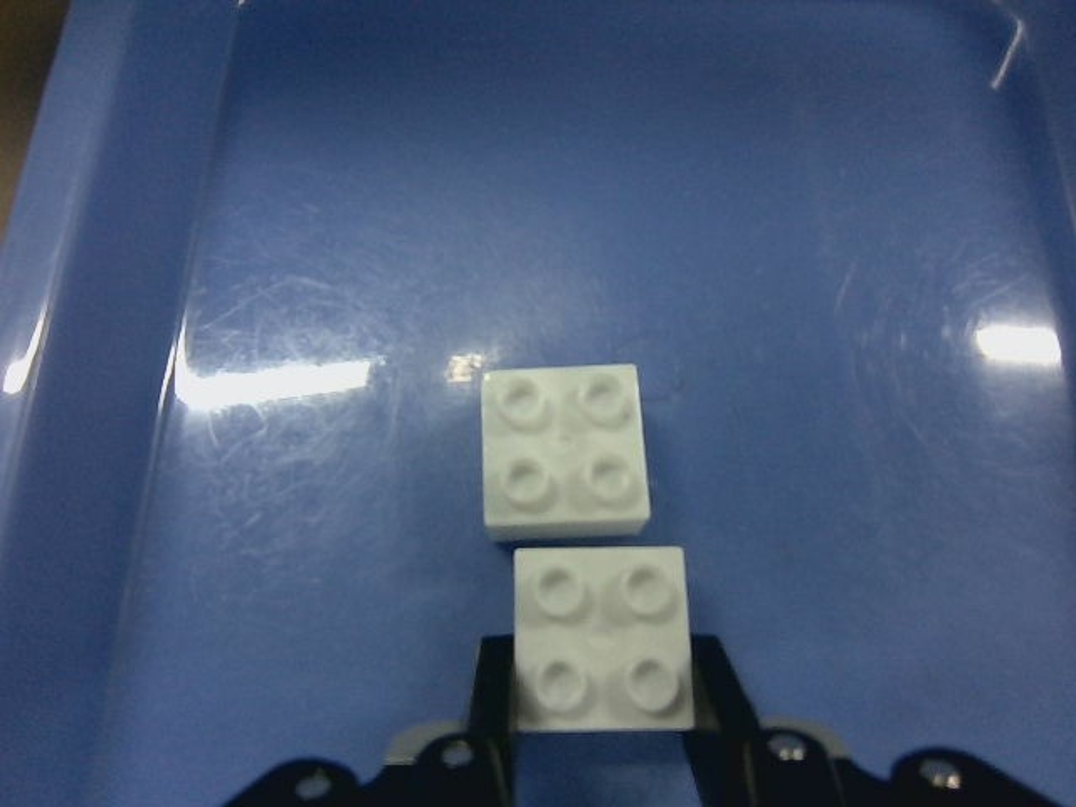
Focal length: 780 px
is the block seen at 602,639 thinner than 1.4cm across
No.
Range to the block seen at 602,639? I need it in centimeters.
14.4cm.
